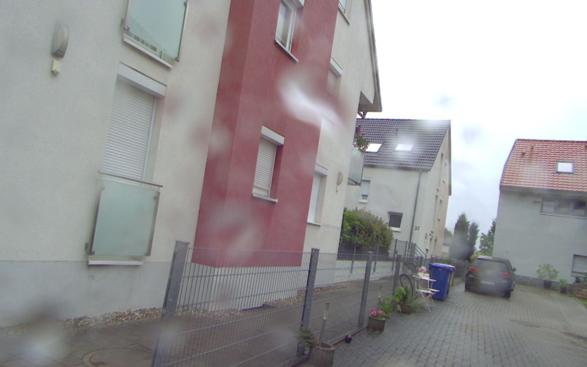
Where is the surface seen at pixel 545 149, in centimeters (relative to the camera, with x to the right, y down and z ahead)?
(1762, -230, 3013)

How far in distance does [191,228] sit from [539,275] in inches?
993

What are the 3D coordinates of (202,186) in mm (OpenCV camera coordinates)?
(-1565, 61, 7356)

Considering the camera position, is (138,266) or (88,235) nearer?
(88,235)

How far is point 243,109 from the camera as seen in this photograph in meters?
7.41

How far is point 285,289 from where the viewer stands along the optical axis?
922 cm

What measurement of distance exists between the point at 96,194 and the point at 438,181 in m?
26.6

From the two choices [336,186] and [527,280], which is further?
[527,280]

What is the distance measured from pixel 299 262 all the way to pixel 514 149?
26.8 meters

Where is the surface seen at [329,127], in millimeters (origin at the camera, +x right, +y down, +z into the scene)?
(992, -1467, 11939)

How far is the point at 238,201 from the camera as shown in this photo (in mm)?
7465

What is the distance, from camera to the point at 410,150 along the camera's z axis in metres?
30.6

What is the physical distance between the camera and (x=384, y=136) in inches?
1165

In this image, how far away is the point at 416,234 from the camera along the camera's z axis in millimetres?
24713

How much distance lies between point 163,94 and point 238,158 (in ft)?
5.21

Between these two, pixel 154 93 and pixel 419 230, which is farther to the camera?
pixel 419 230

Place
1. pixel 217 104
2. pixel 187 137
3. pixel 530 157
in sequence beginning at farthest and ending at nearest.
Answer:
pixel 530 157 → pixel 217 104 → pixel 187 137

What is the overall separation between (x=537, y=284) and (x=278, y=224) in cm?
2323

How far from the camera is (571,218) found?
83.3ft

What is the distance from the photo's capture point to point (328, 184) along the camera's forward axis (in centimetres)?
1220

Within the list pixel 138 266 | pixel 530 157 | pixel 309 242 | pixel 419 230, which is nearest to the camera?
pixel 138 266

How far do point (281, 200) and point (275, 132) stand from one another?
4.40ft

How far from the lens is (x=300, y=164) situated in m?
9.44
